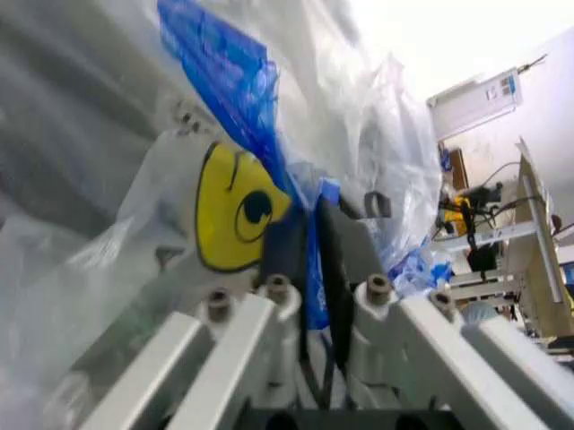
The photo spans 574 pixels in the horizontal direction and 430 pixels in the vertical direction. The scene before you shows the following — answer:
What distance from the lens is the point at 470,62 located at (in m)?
0.52

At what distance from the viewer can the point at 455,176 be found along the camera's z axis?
12.077ft

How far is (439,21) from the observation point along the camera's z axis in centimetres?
45.1

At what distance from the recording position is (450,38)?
1.570 ft

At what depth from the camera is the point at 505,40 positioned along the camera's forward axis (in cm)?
48.8

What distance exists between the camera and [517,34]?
1.579ft

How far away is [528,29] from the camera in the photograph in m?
0.47

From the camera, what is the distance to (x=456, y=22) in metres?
0.46
